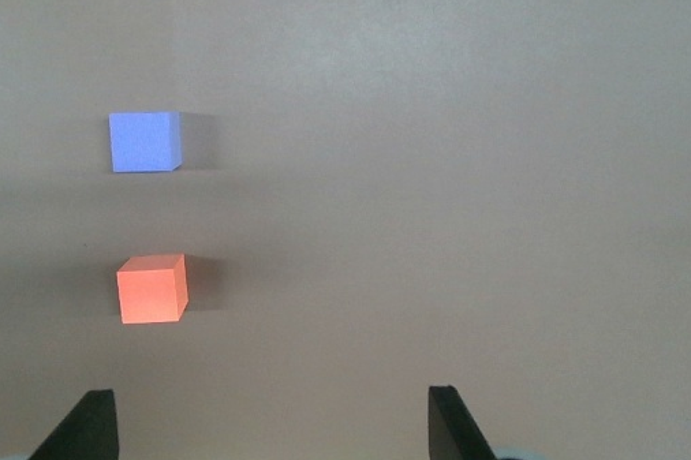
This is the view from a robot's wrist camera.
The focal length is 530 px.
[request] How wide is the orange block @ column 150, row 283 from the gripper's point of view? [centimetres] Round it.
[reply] around 7 centimetres
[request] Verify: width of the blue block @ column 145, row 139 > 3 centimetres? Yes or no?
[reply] yes
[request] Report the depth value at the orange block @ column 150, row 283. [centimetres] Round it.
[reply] around 57 centimetres
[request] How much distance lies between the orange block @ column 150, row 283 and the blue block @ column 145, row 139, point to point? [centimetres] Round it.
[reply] around 15 centimetres
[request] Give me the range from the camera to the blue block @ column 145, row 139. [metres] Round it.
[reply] around 0.54 metres
